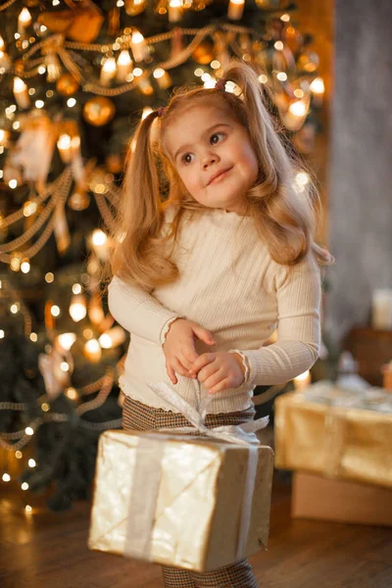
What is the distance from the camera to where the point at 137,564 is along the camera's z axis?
1.95 m

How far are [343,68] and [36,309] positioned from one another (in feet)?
5.49

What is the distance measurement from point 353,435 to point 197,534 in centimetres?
145

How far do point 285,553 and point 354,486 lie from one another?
368 mm

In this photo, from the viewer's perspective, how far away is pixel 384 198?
3.61 metres

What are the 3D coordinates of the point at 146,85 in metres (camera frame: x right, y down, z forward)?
(-0.16, -0.67, 2.32)

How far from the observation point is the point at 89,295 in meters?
2.57

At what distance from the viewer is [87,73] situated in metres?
2.32

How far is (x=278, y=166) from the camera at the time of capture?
49.7 inches

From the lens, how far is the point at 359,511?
2.32 m

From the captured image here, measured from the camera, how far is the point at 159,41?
7.83ft

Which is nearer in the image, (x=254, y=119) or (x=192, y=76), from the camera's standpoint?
(x=254, y=119)

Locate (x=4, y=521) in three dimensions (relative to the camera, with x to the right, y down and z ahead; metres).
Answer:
(-0.59, 0.70, 2.22)

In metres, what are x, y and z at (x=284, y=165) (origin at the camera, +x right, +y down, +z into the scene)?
(0.16, -0.23, 1.27)

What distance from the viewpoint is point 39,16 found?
85.4 inches

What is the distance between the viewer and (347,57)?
3.18 meters

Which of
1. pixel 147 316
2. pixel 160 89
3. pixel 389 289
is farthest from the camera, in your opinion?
pixel 389 289

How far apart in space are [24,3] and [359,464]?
1735 mm

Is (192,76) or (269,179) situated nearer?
(269,179)

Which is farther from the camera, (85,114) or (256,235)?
(85,114)

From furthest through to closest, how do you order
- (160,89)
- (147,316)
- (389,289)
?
(389,289) > (160,89) > (147,316)

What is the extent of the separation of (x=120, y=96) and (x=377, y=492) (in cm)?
155

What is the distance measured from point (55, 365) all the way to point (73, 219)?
522 mm
